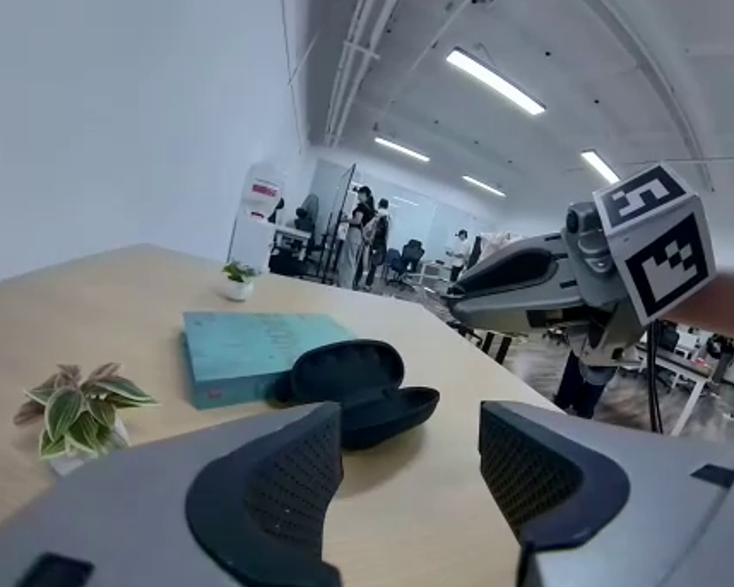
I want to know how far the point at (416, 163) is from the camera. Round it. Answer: approx. 494 cm
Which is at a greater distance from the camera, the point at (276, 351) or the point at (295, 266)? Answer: the point at (295, 266)
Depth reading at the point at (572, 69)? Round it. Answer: approx. 184 cm
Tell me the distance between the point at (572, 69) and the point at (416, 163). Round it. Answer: approx. 340 cm
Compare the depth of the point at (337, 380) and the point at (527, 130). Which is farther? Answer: the point at (527, 130)
